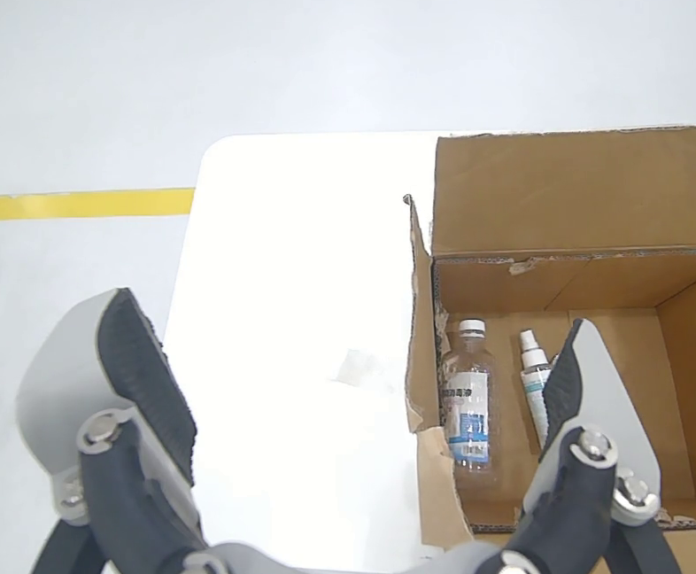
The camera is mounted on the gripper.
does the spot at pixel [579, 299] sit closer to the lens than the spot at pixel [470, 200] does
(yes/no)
No.

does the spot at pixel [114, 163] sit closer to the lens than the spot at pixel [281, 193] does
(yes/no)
No.

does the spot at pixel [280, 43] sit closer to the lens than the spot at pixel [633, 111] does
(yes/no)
No.

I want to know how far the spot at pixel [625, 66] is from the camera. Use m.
1.41 m.

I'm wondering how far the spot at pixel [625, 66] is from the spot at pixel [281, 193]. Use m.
1.45 m.

